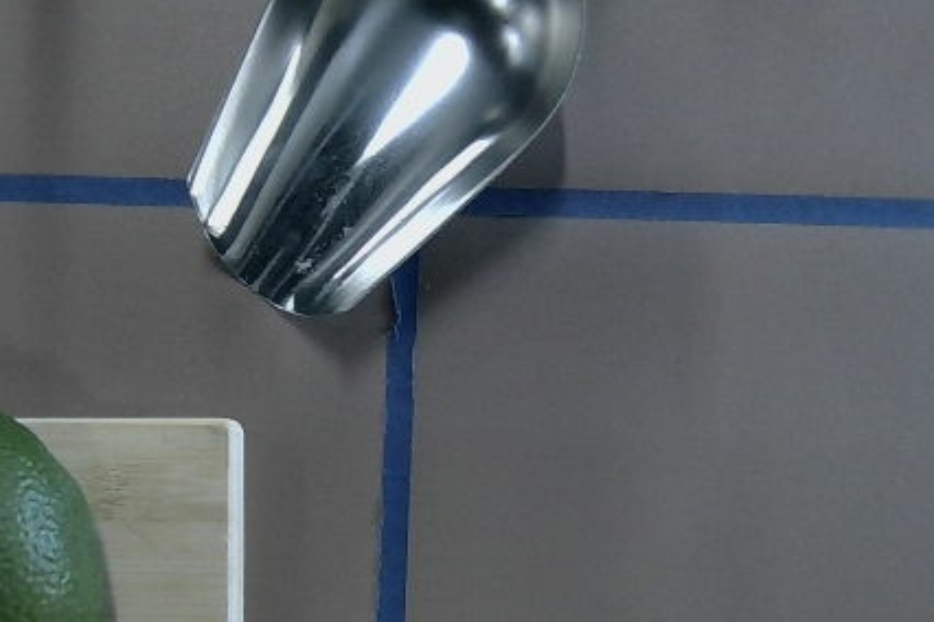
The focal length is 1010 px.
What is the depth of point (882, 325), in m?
0.35
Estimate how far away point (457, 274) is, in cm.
35.4
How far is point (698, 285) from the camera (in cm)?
35.1
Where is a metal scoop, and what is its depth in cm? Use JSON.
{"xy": [408, 58], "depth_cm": 33.1}
